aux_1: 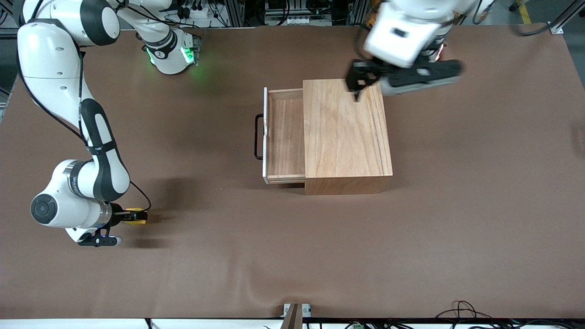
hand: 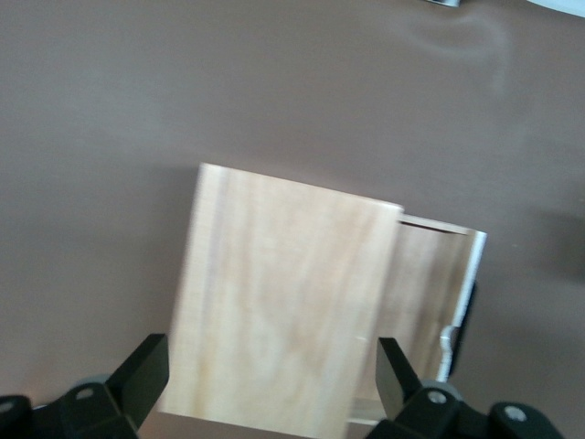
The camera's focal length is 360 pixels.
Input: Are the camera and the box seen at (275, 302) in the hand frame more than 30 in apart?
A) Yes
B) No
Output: B) No
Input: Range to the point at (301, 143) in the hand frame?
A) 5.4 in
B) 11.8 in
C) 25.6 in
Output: C) 25.6 in
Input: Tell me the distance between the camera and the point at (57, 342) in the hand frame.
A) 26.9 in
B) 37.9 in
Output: A) 26.9 in
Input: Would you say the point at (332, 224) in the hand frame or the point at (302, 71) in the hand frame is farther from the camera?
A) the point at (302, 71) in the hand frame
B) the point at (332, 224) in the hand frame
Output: A) the point at (302, 71) in the hand frame
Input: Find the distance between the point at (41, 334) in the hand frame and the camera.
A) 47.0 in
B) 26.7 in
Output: B) 26.7 in
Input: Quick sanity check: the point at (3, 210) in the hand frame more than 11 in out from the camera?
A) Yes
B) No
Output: A) Yes
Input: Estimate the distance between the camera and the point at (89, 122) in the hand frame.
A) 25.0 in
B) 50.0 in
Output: A) 25.0 in
